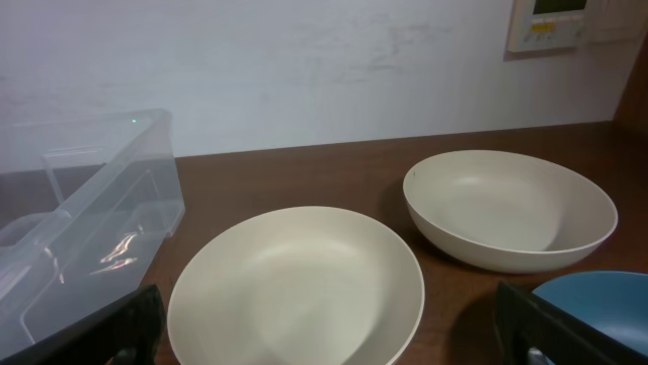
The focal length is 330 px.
- From the viewpoint of someone looking back toward the camera, is the blue bowl near <601, 297> on their right or left?
= left
- If the blue bowl near <601, 297> were slid straight up to the top edge of the photo, would it still be in the right half?
= yes
